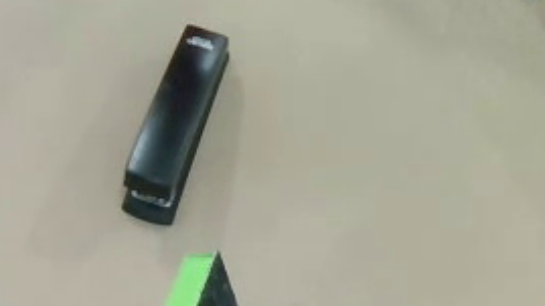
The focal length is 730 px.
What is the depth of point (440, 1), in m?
0.538
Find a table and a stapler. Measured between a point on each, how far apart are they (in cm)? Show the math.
Table: at (396, 118), depth ≈ 49.2 cm
Stapler: at (177, 122), depth ≈ 40.2 cm
Difference across the image ≈ 12.5 cm
Depth difference = 49.2 - 40.2 = 9.0 cm
Total distance = sqrt(difference across the image^2 + depth difference^2) = sqrt(12.5^2 + 9.0^2) = 15.4 cm
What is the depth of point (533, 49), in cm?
54.0
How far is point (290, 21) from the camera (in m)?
0.502
